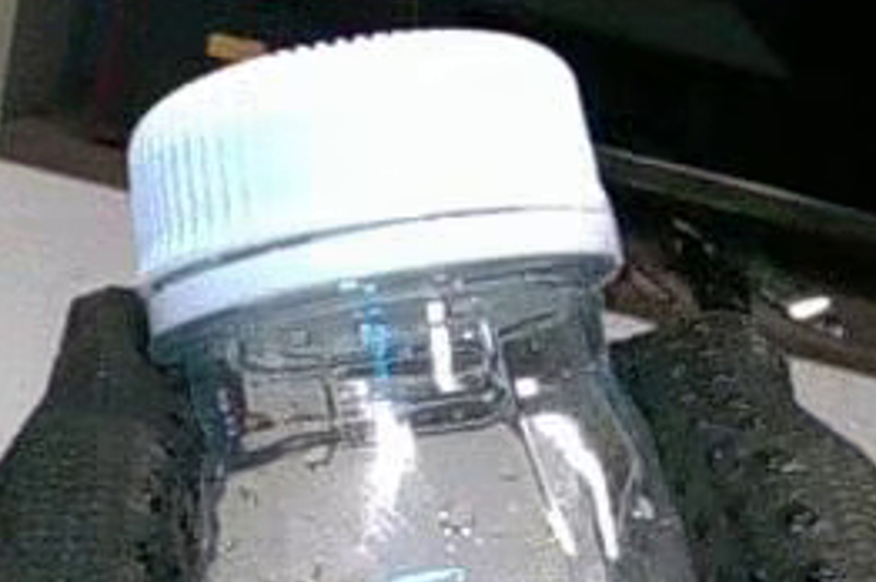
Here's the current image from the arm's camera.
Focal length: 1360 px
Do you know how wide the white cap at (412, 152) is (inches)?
Roughly 0.6in.
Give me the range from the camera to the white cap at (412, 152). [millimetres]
About 81mm.
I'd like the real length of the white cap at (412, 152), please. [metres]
About 0.030m.
